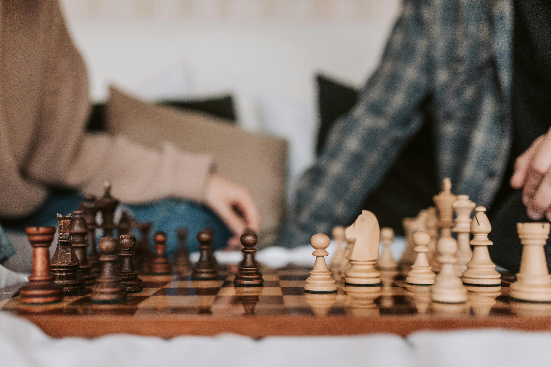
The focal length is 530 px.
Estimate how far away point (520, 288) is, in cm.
39.9
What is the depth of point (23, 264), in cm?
54.4
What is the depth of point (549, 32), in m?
0.616
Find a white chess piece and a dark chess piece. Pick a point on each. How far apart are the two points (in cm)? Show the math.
White chess piece: at (481, 255), depth ≈ 45.6 cm
Dark chess piece: at (66, 259), depth ≈ 43.4 cm
Gap in the image plane ≈ 34.8 cm
Depth gap = 45.6 - 43.4 = 2.2 cm
Distance = sqrt(gap in the image plane^2 + depth gap^2) = sqrt(34.8^2 + 2.2^2) = 34.9 cm
